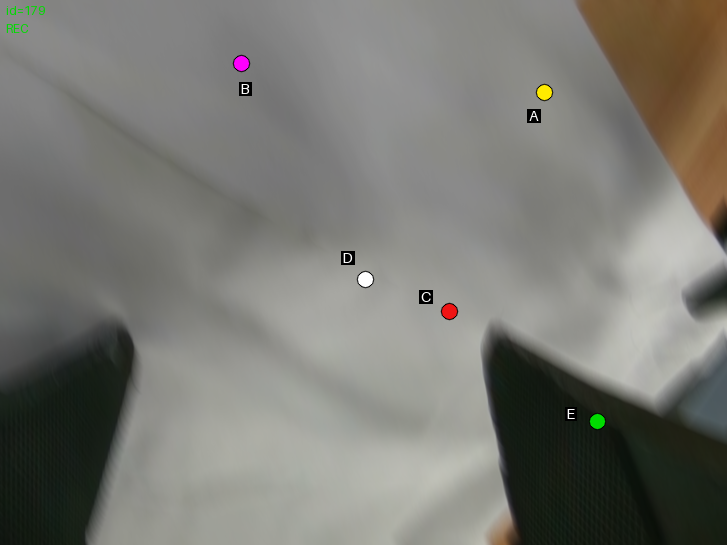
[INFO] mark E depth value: 9.4 centimetres
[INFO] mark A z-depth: 21.0 centimetres
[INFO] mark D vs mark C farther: mark C
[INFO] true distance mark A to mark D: 8.7 centimetres
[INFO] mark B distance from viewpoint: 13.5 centimetres
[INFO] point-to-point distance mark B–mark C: 13.0 centimetres
